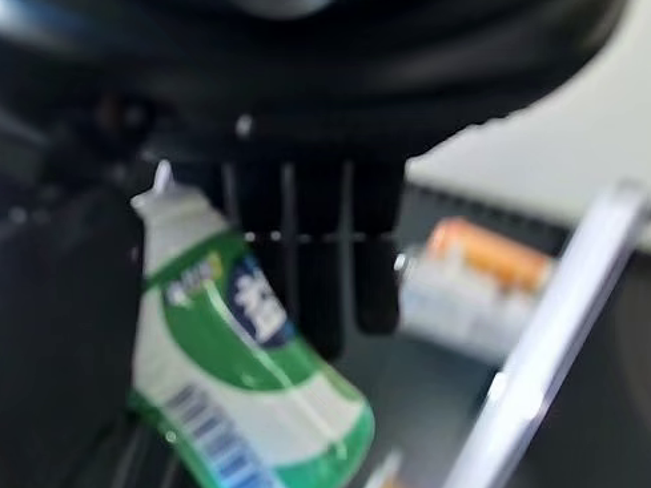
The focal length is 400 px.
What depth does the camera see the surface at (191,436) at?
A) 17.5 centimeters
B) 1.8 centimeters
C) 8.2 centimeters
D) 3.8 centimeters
C

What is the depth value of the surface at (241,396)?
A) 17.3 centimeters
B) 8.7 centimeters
B

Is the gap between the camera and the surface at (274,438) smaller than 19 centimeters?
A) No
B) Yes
B

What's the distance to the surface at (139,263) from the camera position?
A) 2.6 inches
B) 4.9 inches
A

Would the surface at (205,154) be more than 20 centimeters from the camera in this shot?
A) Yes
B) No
B

